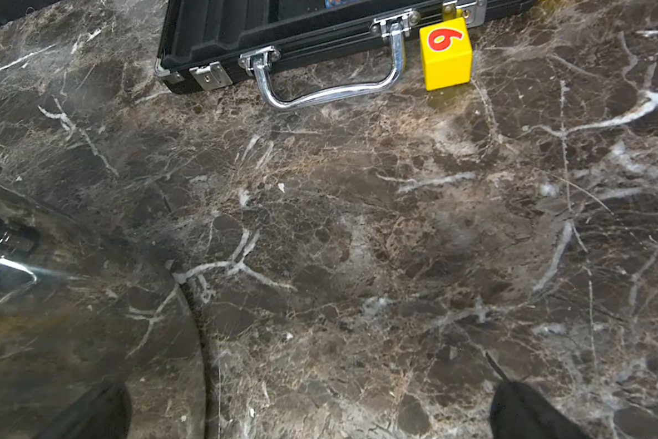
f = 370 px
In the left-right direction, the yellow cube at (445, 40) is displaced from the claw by 8 centimetres right.
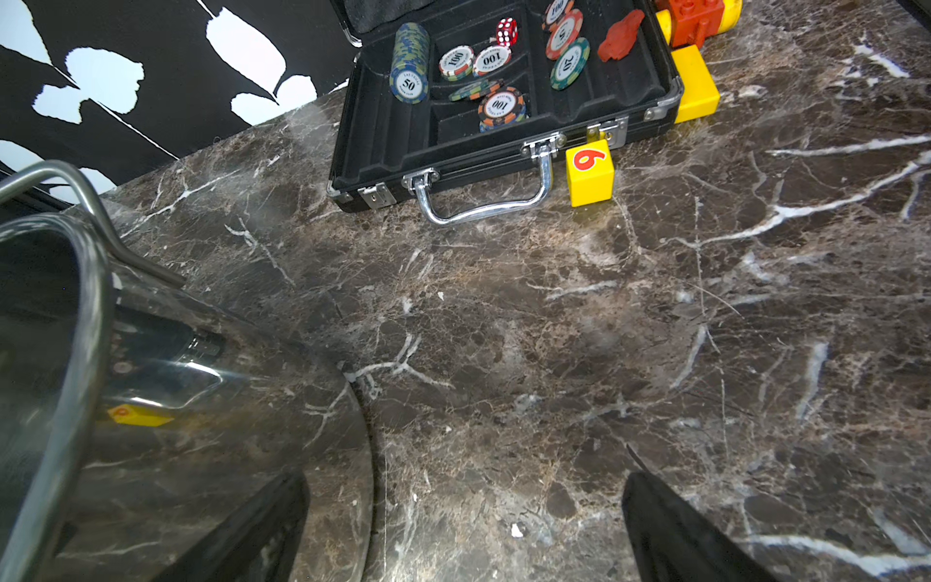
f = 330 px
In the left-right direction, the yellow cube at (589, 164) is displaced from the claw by 8 centimetres right.
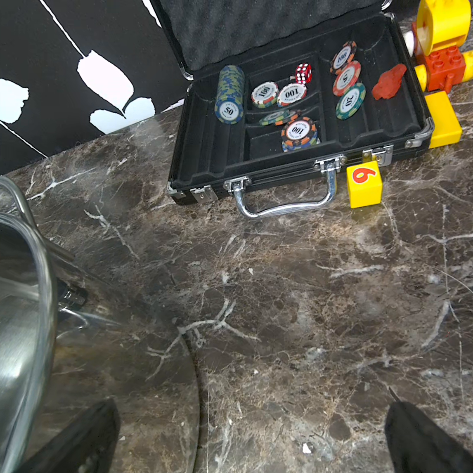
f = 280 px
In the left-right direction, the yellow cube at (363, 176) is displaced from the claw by 10 centimetres right.
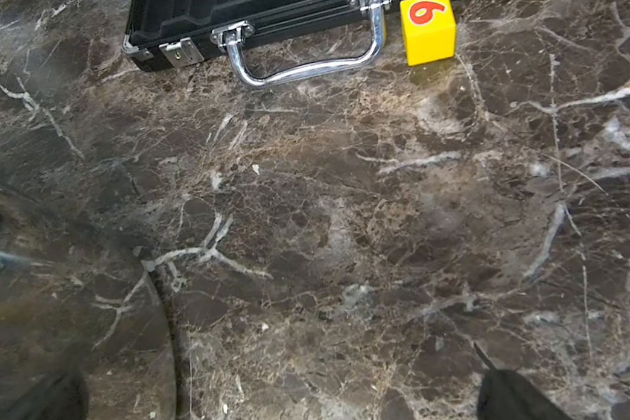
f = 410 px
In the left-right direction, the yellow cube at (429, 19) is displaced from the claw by 9 centimetres right.
